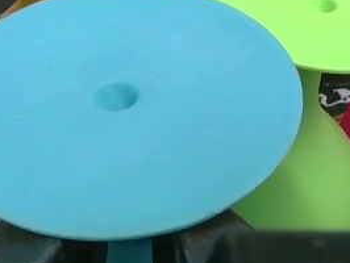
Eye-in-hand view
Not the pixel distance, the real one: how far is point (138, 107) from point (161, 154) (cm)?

1.3

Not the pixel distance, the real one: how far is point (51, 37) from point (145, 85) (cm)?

2.7

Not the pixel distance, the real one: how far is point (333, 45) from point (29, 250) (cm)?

10.8

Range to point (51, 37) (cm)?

11.6

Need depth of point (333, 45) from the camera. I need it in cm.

14.8

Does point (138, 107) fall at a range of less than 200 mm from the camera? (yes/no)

Yes

